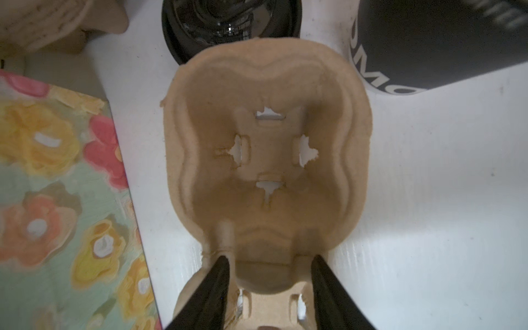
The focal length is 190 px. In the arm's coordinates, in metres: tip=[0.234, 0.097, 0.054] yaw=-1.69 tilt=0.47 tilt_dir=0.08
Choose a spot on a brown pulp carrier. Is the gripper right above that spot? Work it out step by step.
Brown pulp carrier: pixel (266, 160)
Spot straight below the gripper: (273, 233)
Gap right in the image: about -0.004 m
Gap up in the image: about 0.052 m
Image right, in the arm's axes = (cos(yaw), sin(yaw)) = (cos(-1.69), sin(-1.69)) = (-0.119, -0.993)
Image up, in the arm's axes = (-sin(yaw), cos(yaw)) = (0.993, -0.119)
Move = gap right * image right + gap up * image up = -0.004 * (-0.119, -0.993) + 0.052 * (0.993, -0.119) = (0.052, -0.002) m
New position = tip + move = (0.234, 0.097) + (0.052, -0.002) = (0.286, 0.095) m
Length of the move = sqrt(0.052^2 + (-0.002)^2) = 0.052 m
Lined up (within 0.02 m)? 0.052 >= 0.02, so no
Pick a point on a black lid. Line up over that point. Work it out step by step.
Black lid: pixel (228, 23)
Spot straight below the gripper: (273, 233)
Gap right in the image: about -0.025 m
Gap up in the image: about 0.128 m
Image right, in the arm's axes = (cos(yaw), sin(yaw)) = (cos(-1.69), sin(-1.69)) = (-0.119, -0.993)
Image up, in the arm's axes = (-sin(yaw), cos(yaw)) = (0.993, -0.119)
Move = gap right * image right + gap up * image up = -0.025 * (-0.119, -0.993) + 0.128 * (0.993, -0.119) = (0.130, 0.010) m
New position = tip + move = (0.234, 0.097) + (0.130, 0.010) = (0.364, 0.107) m
Length of the move = sqrt(0.130^2 + 0.010^2) = 0.130 m
Already lined up (within 0.02 m)? 0.130 >= 0.02, so no
